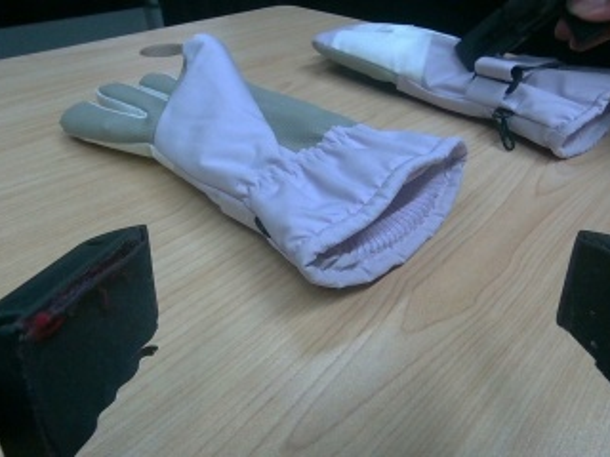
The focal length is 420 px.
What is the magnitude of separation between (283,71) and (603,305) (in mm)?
354

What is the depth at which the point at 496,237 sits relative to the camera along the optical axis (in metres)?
0.197

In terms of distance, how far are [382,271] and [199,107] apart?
0.418 feet

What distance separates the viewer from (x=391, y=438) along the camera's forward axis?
12.4cm

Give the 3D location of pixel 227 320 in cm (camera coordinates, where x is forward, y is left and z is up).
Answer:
(16.0, 3.0, -3.6)

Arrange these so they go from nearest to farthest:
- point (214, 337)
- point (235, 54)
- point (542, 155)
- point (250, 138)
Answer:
point (214, 337), point (250, 138), point (542, 155), point (235, 54)

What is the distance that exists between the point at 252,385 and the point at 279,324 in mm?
26

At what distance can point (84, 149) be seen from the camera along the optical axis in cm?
27.0

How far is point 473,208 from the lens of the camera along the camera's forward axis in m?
0.215

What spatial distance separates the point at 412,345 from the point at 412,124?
19.0 centimetres

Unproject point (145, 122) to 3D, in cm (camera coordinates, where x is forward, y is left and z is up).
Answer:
(24.0, 9.1, 6.1)

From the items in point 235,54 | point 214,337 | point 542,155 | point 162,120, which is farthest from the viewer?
point 235,54

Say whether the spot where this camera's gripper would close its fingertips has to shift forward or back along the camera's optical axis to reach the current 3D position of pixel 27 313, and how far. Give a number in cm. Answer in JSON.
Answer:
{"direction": "back", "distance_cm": 5.6}

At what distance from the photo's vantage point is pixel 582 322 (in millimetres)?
82

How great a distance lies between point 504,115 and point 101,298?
0.907ft

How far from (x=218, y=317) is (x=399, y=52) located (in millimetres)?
268

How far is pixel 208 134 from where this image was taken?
0.668ft

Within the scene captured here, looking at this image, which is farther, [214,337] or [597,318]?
[214,337]

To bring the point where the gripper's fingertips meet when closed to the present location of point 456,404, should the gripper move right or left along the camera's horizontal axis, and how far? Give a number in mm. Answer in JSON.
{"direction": "right", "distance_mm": 36}

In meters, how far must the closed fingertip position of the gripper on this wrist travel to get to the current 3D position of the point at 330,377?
0.052

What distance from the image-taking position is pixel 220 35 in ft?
1.600

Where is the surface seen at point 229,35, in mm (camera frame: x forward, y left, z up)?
(488, 88, 227)

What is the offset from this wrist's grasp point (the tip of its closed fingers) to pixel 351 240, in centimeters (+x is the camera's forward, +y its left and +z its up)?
(5.6, -0.6, 0.2)

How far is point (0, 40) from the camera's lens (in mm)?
908

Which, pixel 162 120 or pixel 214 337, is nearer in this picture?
pixel 214 337

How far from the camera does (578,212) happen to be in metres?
0.211
